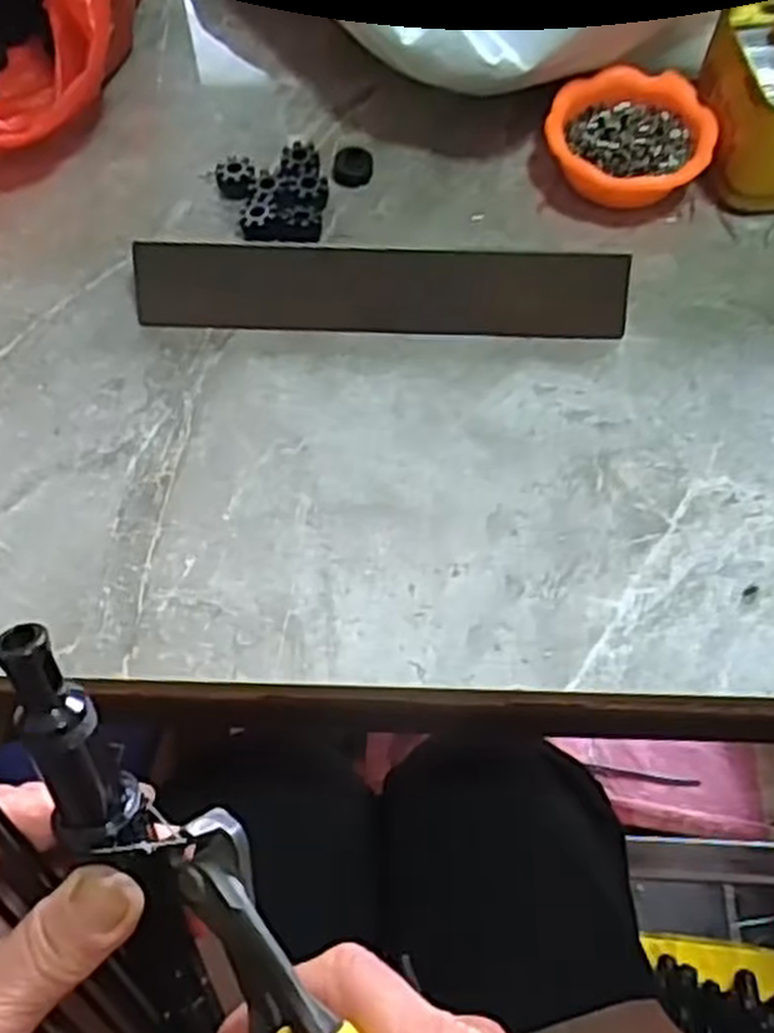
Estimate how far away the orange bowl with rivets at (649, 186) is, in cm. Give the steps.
Edges: (543, 135), (719, 135)
Actual size ≈ 8.3 cm
Apparent size = 719 − 543 = 176 px
Focal length ≈ 930 px
Depth = focal length × actual size ÷ apparent size = 930 × 8.3 ÷ 176 = 43.9 cm
